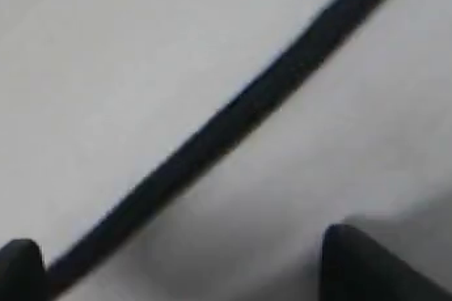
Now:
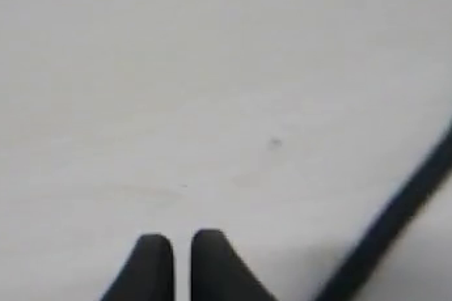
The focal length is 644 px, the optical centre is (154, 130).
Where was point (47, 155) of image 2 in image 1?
out of view
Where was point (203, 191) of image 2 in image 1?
out of view
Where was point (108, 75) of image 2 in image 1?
out of view
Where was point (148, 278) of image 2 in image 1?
on the gripper
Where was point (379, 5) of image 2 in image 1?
out of view
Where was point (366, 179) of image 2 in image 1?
out of view
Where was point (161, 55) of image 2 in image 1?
out of view
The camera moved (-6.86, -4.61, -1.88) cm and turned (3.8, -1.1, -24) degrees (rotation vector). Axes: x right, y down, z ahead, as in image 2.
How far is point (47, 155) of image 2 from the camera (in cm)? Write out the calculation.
Same point in image 1: out of view, so can't triangulate
Depth by eye ≈ 21.5 cm
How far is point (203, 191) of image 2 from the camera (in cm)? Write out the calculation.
Same point in image 1: out of view, so can't triangulate
Depth by eye ≈ 19.2 cm
